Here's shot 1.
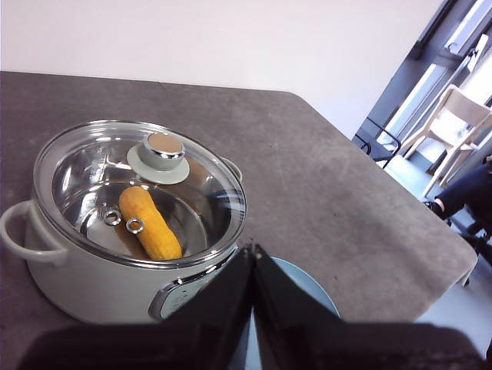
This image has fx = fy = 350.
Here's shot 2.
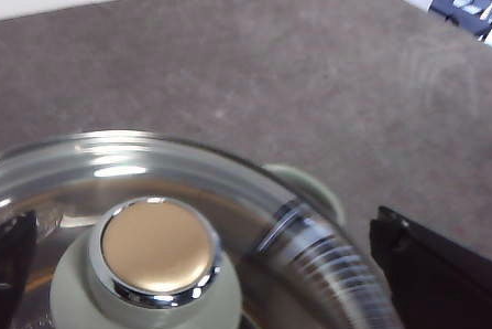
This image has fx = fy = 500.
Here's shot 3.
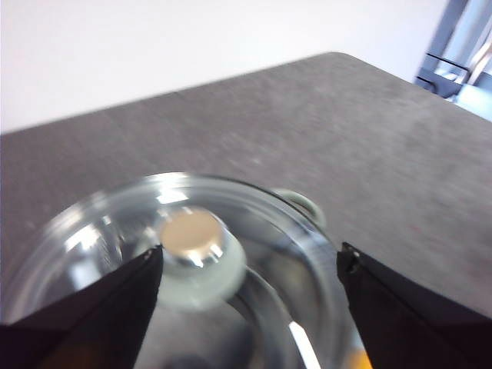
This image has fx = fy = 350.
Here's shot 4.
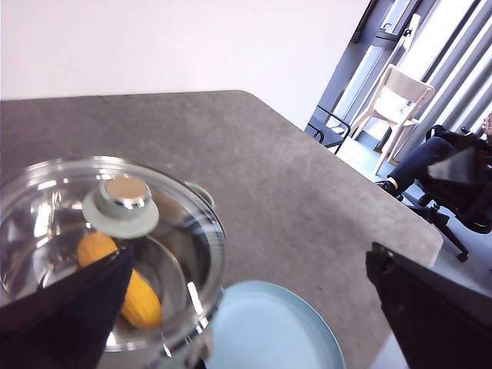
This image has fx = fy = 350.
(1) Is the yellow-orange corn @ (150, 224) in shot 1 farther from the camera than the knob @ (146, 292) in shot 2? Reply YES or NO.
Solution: YES
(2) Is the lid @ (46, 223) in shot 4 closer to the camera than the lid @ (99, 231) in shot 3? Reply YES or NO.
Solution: NO
